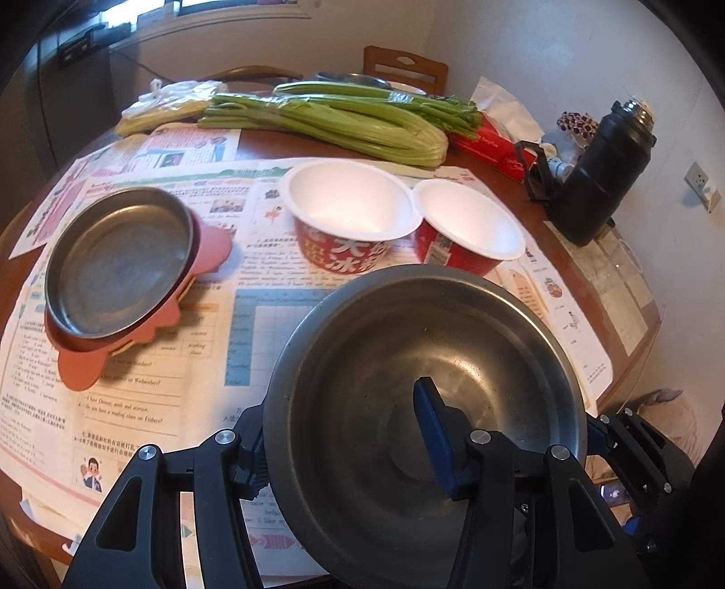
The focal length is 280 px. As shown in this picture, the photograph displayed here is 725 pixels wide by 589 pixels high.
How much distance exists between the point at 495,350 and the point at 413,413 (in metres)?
0.06

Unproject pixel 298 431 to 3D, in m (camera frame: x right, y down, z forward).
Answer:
(-0.020, 0.041, 0.087)

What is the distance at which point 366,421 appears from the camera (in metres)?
0.12

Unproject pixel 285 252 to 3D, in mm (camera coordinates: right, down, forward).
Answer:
(-59, -48, 221)

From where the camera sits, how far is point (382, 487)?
0.353 feet

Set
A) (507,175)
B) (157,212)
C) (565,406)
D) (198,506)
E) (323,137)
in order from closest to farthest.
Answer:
1. (198,506)
2. (565,406)
3. (157,212)
4. (323,137)
5. (507,175)

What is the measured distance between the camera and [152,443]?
123 millimetres

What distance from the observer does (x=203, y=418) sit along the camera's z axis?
141mm

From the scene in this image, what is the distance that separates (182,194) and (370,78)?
21.03 inches

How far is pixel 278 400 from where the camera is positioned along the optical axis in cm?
8.5

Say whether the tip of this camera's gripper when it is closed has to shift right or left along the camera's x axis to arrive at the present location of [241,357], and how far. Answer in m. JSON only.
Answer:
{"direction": "left", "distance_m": 0.074}

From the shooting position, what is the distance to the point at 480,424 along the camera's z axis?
133mm

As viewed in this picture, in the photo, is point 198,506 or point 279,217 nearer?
point 198,506

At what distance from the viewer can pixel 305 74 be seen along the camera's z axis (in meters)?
0.94

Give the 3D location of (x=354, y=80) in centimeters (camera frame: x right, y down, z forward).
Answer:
(-0.8, -52.5, 47.9)

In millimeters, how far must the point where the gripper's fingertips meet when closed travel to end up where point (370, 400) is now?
10

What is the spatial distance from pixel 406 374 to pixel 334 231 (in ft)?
0.31

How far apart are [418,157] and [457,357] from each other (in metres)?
0.30

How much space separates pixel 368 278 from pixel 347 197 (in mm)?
154

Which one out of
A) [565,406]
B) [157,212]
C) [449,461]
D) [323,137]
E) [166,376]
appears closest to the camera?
[449,461]

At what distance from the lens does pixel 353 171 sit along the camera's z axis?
0.23 meters

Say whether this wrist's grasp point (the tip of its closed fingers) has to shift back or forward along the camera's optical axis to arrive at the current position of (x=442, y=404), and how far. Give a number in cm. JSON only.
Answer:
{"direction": "back", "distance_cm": 3.3}

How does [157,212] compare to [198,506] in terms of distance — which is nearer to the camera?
[198,506]

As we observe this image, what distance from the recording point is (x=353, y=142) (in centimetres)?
33.7

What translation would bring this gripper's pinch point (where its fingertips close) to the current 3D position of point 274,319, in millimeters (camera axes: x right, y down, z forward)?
(-57, -29, 55)

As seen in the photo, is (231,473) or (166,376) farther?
(166,376)

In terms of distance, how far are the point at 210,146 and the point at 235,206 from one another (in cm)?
17.5
